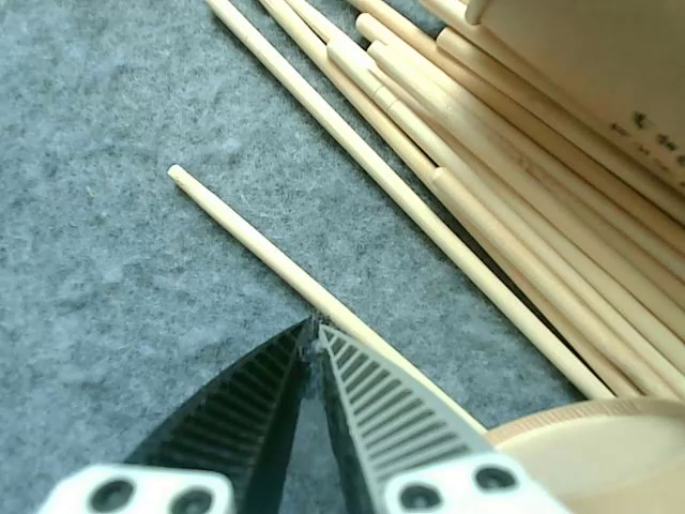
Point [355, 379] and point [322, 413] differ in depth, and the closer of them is point [355, 379].
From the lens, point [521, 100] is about 130 millimeters away.
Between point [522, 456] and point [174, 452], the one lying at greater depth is point [522, 456].
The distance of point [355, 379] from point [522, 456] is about 41 millimeters.
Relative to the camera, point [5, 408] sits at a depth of 139 millimeters.
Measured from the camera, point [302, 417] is 133 millimeters away.
